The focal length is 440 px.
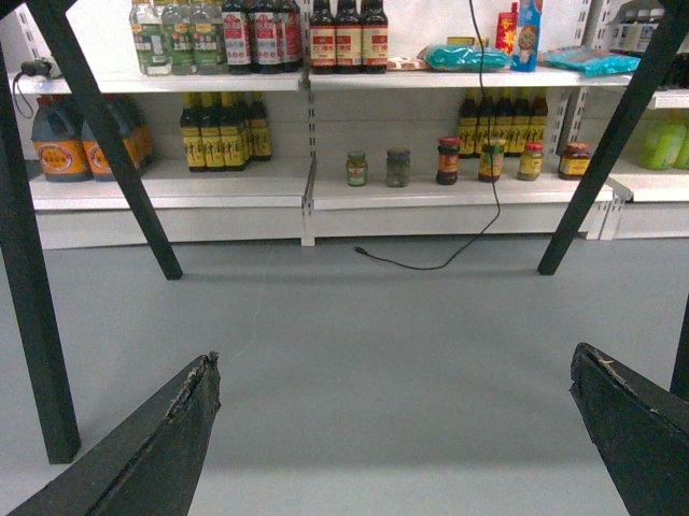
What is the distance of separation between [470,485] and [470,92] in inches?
49.61

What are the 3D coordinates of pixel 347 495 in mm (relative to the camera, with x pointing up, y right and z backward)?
(-356, -8, -668)

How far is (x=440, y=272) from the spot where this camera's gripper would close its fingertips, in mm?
1151

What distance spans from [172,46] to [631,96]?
111.4 cm

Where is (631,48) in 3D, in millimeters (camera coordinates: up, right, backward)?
(666, 855, -1323)

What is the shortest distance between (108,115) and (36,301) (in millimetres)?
422

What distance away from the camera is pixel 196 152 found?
4.589ft

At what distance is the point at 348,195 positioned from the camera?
1.295 metres

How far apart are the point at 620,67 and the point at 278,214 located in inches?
40.07

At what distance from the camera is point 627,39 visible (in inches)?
53.13

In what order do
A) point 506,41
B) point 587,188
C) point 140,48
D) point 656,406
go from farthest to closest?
point 506,41 > point 140,48 > point 587,188 > point 656,406

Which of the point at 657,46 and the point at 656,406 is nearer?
the point at 656,406

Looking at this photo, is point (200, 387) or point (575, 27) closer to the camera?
point (200, 387)

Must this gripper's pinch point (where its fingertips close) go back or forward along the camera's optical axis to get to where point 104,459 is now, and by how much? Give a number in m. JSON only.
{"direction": "back", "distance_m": 0.031}

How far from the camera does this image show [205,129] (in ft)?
4.459

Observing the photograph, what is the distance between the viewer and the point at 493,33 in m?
1.413

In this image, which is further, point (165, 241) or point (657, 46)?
point (165, 241)

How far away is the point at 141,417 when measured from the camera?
7.8 centimetres

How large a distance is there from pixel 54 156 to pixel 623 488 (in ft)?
5.345

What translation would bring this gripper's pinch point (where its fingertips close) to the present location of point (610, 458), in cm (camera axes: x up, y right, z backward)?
(-1.7, 4.5, 1.2)

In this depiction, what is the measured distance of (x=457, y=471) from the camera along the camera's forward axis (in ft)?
2.304

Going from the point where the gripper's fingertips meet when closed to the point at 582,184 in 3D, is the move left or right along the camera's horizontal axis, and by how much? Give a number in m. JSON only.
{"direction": "right", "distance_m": 0.530}

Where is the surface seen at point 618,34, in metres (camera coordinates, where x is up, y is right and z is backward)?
(0.749, 0.860, -1.397)

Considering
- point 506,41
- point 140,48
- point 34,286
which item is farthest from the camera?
point 506,41

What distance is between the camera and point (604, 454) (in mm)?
91

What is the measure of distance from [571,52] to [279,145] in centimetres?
99.1

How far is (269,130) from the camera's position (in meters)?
1.538
